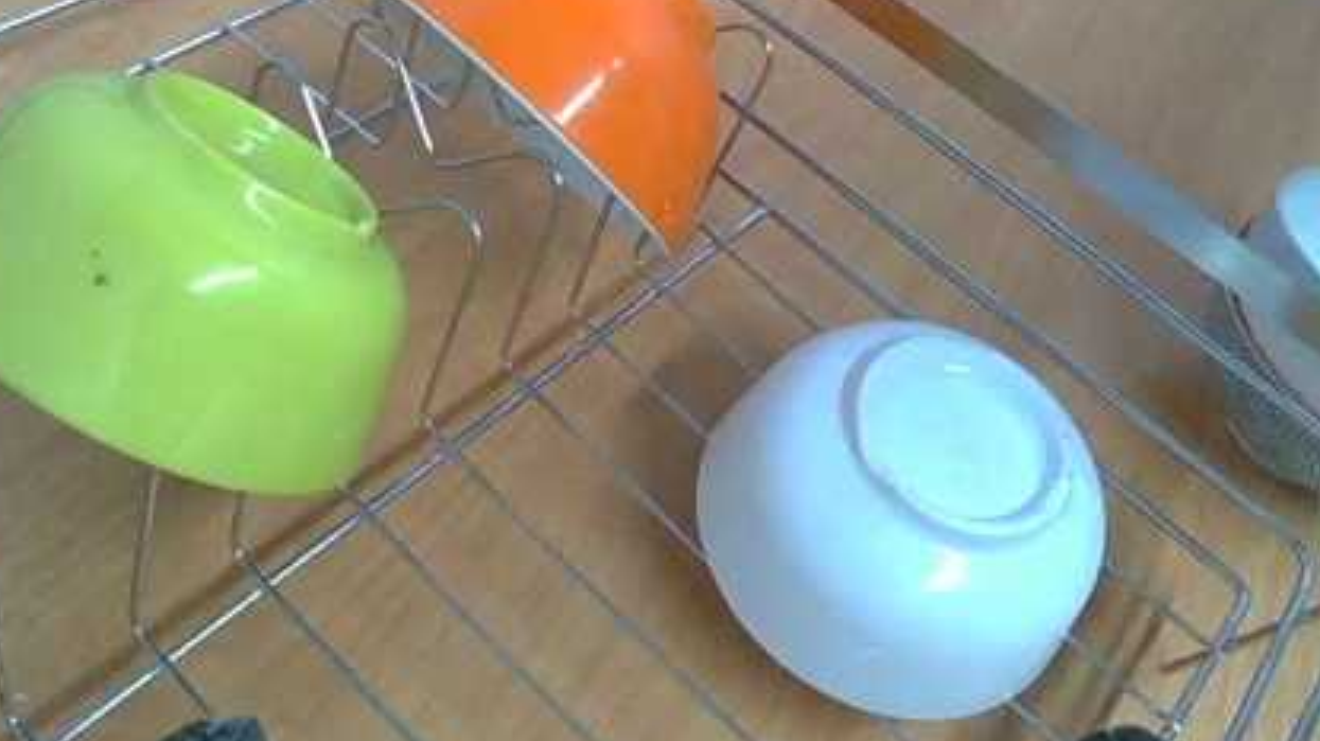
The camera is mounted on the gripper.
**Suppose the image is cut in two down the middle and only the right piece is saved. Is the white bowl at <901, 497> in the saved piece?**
Yes

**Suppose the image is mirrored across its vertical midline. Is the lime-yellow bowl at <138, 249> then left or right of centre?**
Right

